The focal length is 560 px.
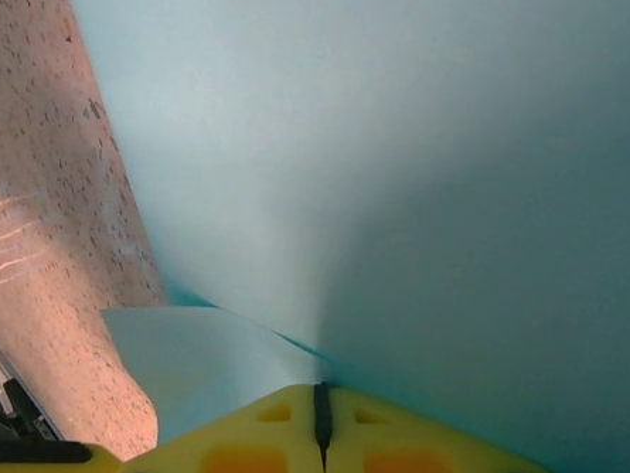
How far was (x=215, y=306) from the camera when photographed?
4.48 inches

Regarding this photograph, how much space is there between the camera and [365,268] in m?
0.07

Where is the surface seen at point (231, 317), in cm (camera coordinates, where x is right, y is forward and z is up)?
(-1.6, 10.9, -1.6)

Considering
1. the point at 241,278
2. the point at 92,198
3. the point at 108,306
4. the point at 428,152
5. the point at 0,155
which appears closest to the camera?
the point at 428,152

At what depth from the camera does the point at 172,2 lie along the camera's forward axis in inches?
3.29

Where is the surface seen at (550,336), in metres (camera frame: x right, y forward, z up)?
(0.024, 0.057, -0.010)

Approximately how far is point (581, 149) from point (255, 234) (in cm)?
5.5

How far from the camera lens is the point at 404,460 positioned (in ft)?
0.23

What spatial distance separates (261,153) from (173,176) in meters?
0.03

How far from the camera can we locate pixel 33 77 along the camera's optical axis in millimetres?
148

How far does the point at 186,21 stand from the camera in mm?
82

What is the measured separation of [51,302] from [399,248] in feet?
0.72

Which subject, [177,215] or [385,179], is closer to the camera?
[385,179]

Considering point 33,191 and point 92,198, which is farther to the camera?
point 33,191

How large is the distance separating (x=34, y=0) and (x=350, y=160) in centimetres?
10.2

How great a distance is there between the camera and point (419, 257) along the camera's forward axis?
0.216 ft

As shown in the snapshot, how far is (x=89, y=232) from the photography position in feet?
0.54
